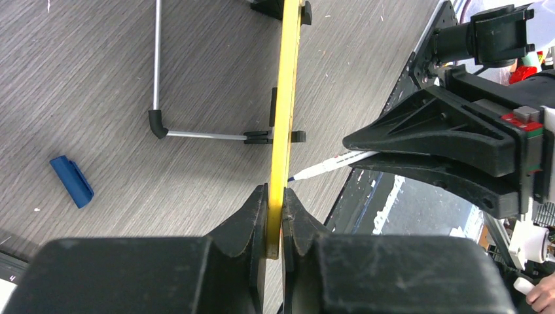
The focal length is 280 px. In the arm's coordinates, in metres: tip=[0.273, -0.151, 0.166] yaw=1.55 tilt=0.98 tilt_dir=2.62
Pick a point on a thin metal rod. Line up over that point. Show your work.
Thin metal rod: at (172, 133)
Spot straight below the gripper: (182, 170)
Gap right in the image ≈ -0.010 m
Gap up in the image ≈ 0.035 m
Image right, in the arm's axes = (cos(yaw), sin(yaw)) = (cos(1.55), sin(1.55)) = (0.021, 1.000)
Image up, in the arm's axes = (-sin(yaw), cos(yaw)) = (-1.000, 0.021)
Move = gap right × image right + gap up × image up = -0.010 × (0.021, 1.000) + 0.035 × (-1.000, 0.021) = (-0.035, -0.009) m
Target = tip + move = (0.273, -0.151) + (-0.035, -0.009) = (0.238, -0.160) m
Length of the move = √((-0.035)² + (-0.009)²) = 0.036 m
Lined up already (within 0.02 m)? 0.036 ≥ 0.02, so no
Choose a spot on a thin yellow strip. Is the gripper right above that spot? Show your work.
Thin yellow strip: at (282, 173)
Spot straight below the gripper: (182, 170)
Gap right in the image ≈ -0.012 m (measured parallel to the ground, though from here the point appears right of the landing spot)
Gap up in the image ≈ 0.013 m
Image right, in the arm's axes = (cos(yaw), sin(yaw)) = (cos(1.55), sin(1.55)) = (0.021, 1.000)
Image up, in the arm's axes = (-sin(yaw), cos(yaw)) = (-1.000, 0.021)
Move = gap right × image right + gap up × image up = -0.012 × (0.021, 1.000) + 0.013 × (-1.000, 0.021) = (-0.013, -0.012) m
Target = tip + move = (0.273, -0.151) + (-0.013, -0.012) = (0.260, -0.163) m
Length of the move = √((-0.013)² + (-0.012)²) = 0.018 m
Lined up (within 0.02 m)? 0.018 < 0.02, so yes
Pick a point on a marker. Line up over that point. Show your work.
Marker: at (349, 157)
Spot straight below the gripper: (182, 170)
Gap right in the image ≈ 0.103 m
Gap up in the image ≈ 0.014 m
Image right, in the arm's axes = (cos(yaw), sin(yaw)) = (cos(1.55), sin(1.55)) = (0.021, 1.000)
Image up, in the arm's axes = (-sin(yaw), cos(yaw)) = (-1.000, 0.021)
Move = gap right × image right + gap up × image up = 0.103 × (0.021, 1.000) + 0.014 × (-1.000, 0.021) = (-0.012, 0.103) m
Target = tip + move = (0.273, -0.151) + (-0.012, 0.103) = (0.261, -0.048) m
Length of the move = √((-0.012)² + 0.103²) = 0.104 m
Lined up already (within 0.02 m)? 0.104 ≥ 0.02, so no
